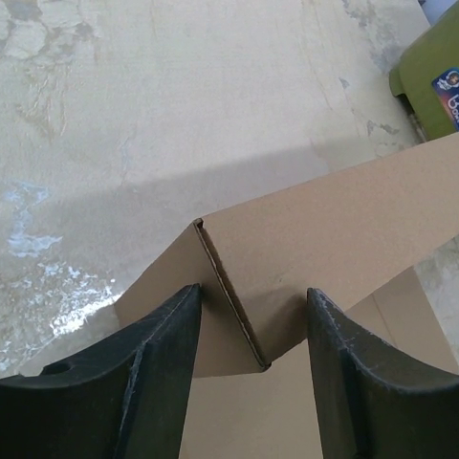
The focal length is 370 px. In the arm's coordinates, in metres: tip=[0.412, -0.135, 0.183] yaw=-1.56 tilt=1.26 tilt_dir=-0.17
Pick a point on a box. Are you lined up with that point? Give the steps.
Box: pixel (254, 253)
Spot straight below the gripper: (252, 294)
Offset right in the image ≈ -0.004 m
Offset up in the image ≈ 0.014 m
Image right, in the arm's axes = (cos(yaw), sin(yaw)) = (cos(-1.56), sin(-1.56)) = (0.011, -1.000)
Image up, in the arm's axes = (-sin(yaw), cos(yaw)) = (1.000, 0.011)
Move = offset right × image right + offset up × image up = -0.004 × (0.011, -1.000) + 0.014 × (1.000, 0.011) = (0.014, 0.004) m
New position = tip + move = (0.412, -0.135) + (0.014, 0.004) = (0.426, -0.131) m
Distance to move = √(0.014² + 0.004²) = 0.015 m
Lined up (within 0.02 m)? 0.015 < 0.02, so yes
